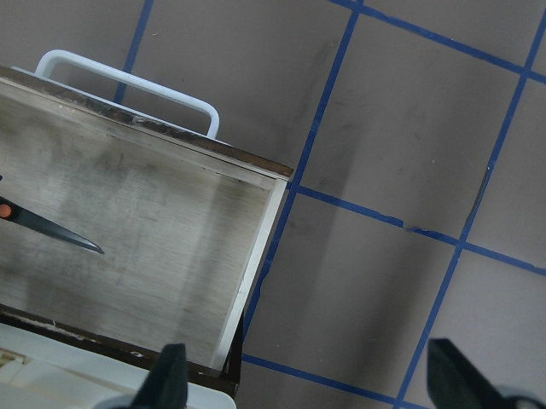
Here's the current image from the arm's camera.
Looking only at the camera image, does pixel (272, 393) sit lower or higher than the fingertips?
lower
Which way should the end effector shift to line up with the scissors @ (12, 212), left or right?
left
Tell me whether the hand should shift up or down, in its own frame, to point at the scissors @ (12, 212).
up
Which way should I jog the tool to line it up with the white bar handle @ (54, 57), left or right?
left
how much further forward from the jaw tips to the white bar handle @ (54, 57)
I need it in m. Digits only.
0.203
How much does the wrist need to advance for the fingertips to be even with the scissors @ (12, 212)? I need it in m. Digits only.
0.135
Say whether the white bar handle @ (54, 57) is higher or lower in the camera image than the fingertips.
higher
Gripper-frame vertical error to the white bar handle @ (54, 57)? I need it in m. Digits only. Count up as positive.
0.168
